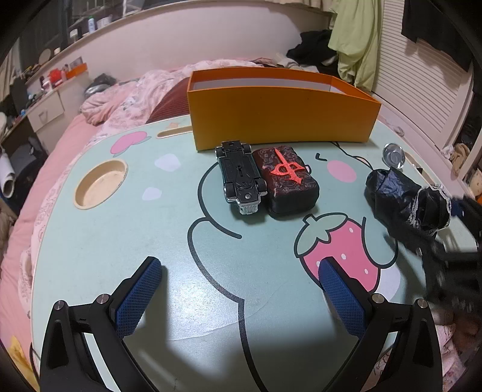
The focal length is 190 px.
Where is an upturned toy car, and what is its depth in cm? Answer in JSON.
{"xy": [241, 178], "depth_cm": 12.9}
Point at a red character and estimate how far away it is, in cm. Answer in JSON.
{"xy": [290, 170], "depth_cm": 12.8}
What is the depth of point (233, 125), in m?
0.167
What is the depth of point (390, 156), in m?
0.176
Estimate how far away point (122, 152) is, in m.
0.196
